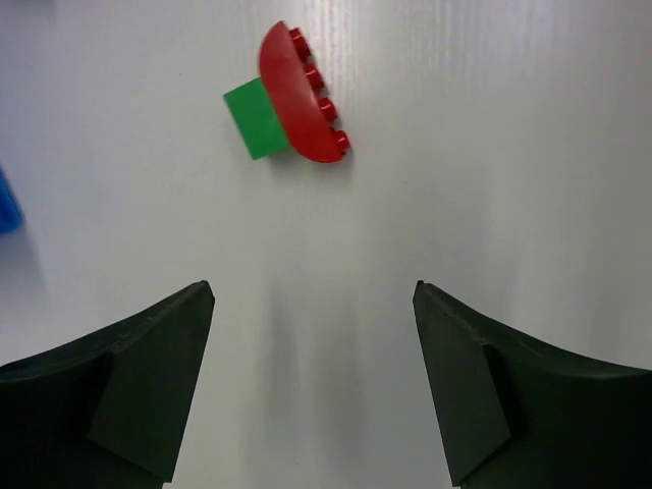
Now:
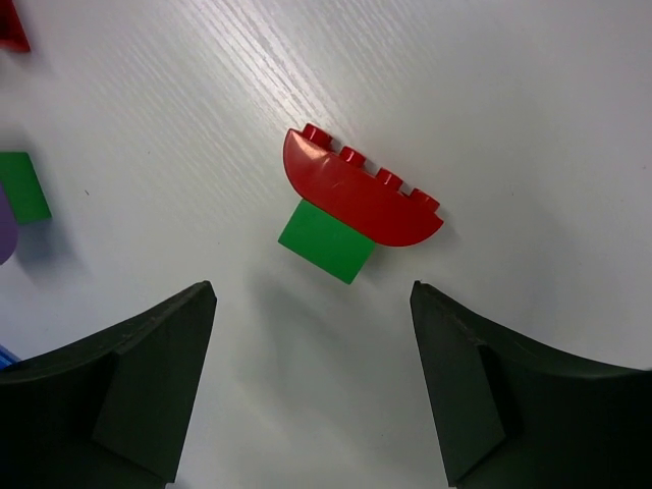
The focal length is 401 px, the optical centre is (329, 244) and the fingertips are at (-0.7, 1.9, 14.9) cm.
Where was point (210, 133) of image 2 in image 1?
out of view
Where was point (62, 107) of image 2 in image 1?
out of view
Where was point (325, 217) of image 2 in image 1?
[268, 103]
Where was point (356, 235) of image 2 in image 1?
[279, 128]
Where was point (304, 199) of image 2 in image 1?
[260, 78]
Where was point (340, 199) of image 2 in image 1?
[286, 98]
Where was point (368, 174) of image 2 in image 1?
[316, 95]
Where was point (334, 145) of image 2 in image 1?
[309, 60]
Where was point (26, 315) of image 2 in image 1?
out of view
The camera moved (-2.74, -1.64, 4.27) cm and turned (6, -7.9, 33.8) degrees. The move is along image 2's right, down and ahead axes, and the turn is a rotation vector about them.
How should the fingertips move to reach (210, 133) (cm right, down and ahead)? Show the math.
In image 1: out of view, so can't triangulate
Estimated depth ≈ 17.4 cm
Right of the camera = (x - centre x) * depth / focal length = (210 - 329) * 17.4 / 401 = -5.2 cm
Down from the camera = (y - centre y) * depth / focal length = (133 - 244) * 17.4 / 401 = -4.8 cm
From the fingertips = (right, down, depth) - fingertips = (-5.2, -4.8, 17.4) - (-0.7, 1.9, 14.9) = (-4.5, -6.7, 2.5) cm
Is that point where the fingertips would close? no
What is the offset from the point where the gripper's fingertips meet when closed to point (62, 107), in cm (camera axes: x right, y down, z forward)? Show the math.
In image 1: out of view, so can't triangulate
Estimated depth ≈ 17.8 cm
Right of the camera ≈ -12.0 cm
Down from the camera ≈ -6.2 cm
From the fingertips = (right, down, depth) - fingertips = (-12.0, -6.2, 17.8) - (-0.7, 1.9, 14.9) = (-11.3, -8.1, 2.9) cm
Is that point where the fingertips would close? no
